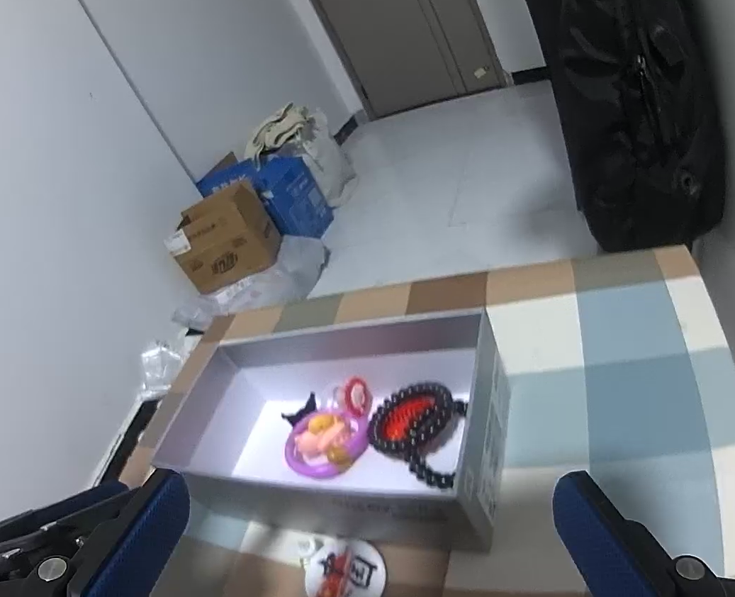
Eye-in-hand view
Q: Of the checked tablecloth at <610, 365> and the spot at pixel <312, 32>, which has the smaller depth?
A: The checked tablecloth at <610, 365>.
Q: Estimate how far from the lens the pink charm at <324, 447> is.
A: 23.2 cm.
Q: I'm trying to figure out if the black bag at <631, 53> or the spot at pixel <595, 147> is closer to the camera. Which?
A: The black bag at <631, 53>.
Q: What depth would a depth sensor at the camera report for the white round badge at <346, 576>?
A: 17.6 cm.
Q: Depth-wise, which is further back, the spot at pixel <727, 532> or the spot at pixel <76, 399>?
A: The spot at pixel <76, 399>.
Q: Find which of the spot at pixel <443, 462> and the open grey box at <334, 496> lies farther from the camera.
A: The spot at pixel <443, 462>.
Q: Along the viewing direction, how far away is the spot at pixel <305, 135>?
A: 143.9 cm.
